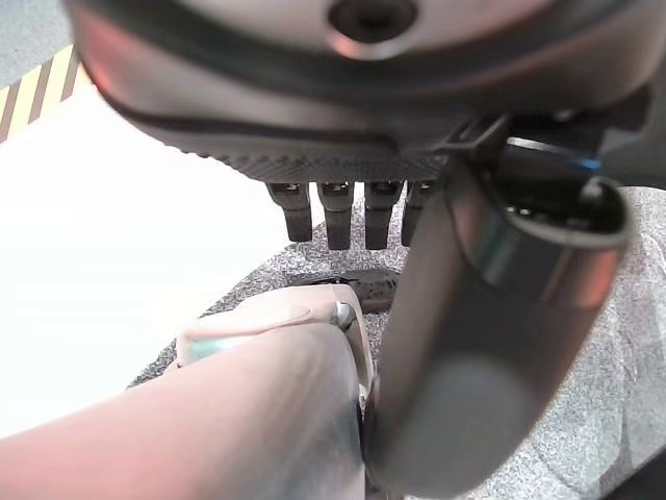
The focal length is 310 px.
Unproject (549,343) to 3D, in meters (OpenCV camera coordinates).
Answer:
(0.044, 0.018, 0.069)

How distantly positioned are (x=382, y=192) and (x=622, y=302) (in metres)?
0.645

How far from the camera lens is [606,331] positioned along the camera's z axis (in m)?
0.552

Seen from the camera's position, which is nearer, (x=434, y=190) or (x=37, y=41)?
(x=434, y=190)

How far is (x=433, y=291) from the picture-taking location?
0.074m

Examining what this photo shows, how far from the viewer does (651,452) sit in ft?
1.783

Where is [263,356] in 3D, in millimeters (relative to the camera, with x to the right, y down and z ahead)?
(-28, 30, 102)

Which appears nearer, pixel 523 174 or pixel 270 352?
pixel 523 174

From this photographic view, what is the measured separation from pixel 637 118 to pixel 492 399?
2.64 inches

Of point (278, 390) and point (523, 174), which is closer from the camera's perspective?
point (523, 174)

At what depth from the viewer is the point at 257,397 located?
97 mm

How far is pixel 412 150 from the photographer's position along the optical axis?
63 mm

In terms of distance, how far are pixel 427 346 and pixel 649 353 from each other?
0.714 m

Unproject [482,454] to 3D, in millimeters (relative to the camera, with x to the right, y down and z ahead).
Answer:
(39, 55, 91)

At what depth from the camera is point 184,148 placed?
66 mm

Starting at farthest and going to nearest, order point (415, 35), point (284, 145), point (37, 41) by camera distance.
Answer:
point (37, 41) > point (284, 145) > point (415, 35)

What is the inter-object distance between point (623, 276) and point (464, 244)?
68.8 cm

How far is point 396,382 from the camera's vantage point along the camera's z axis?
94mm

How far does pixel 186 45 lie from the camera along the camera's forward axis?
0.152 ft

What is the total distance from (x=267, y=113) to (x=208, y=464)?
8.3 cm

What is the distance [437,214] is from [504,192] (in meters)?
0.015

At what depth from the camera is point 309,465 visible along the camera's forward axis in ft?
0.325

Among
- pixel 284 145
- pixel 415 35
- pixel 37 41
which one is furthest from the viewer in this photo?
pixel 37 41
